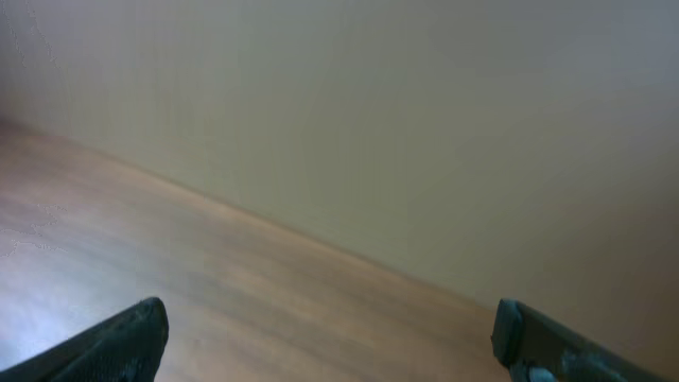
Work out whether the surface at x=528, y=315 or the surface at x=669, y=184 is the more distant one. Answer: the surface at x=669, y=184
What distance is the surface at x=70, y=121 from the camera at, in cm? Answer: approximately 77.0 cm
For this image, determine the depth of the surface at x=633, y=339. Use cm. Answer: approximately 57.5 cm
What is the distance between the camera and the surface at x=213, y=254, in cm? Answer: approximately 59.9 cm
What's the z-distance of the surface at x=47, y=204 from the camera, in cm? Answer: approximately 61.4 cm
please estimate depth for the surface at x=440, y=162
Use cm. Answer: approximately 54.8 cm
